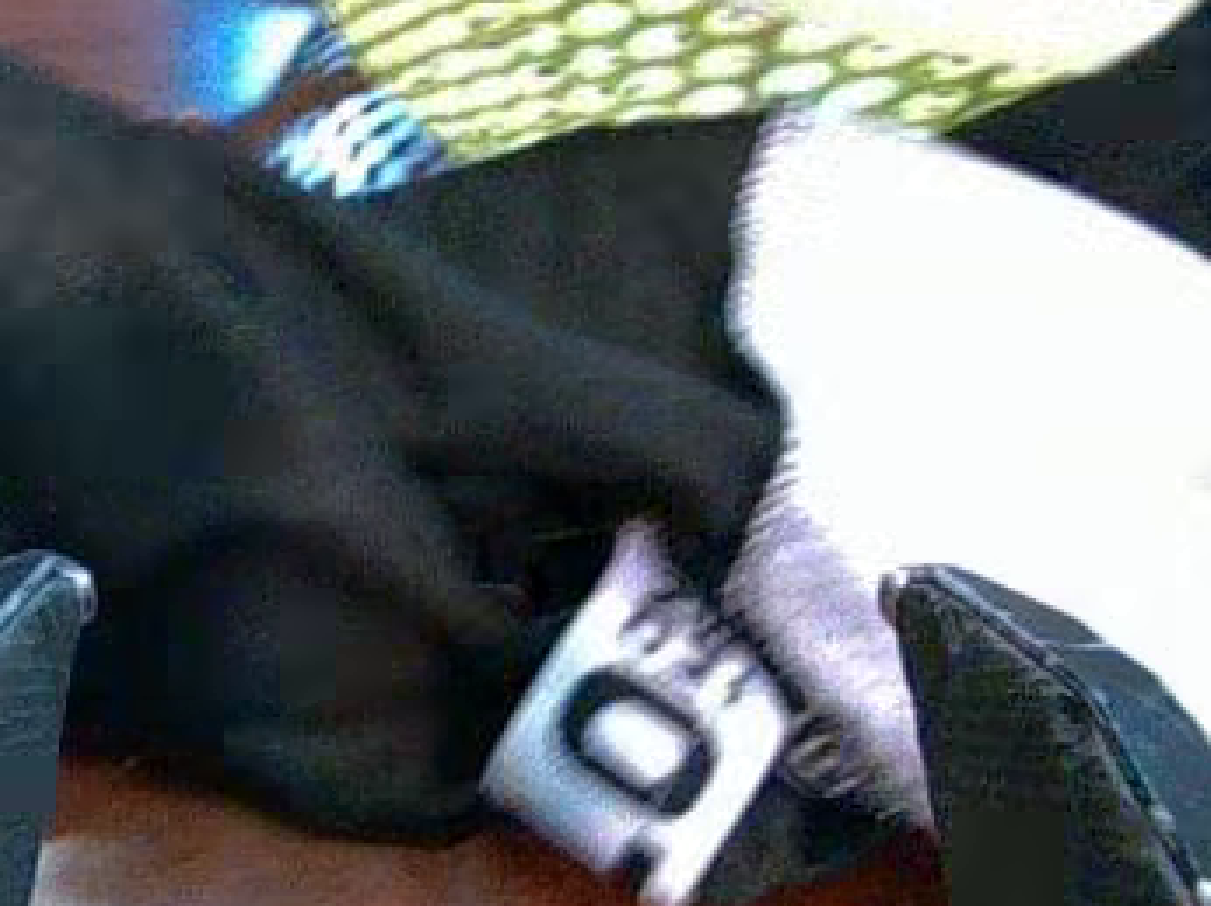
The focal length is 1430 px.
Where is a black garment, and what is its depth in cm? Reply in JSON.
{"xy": [327, 456], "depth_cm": 16.4}
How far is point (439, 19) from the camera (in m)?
0.237
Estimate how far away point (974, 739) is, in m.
0.097
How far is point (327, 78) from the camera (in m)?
0.313
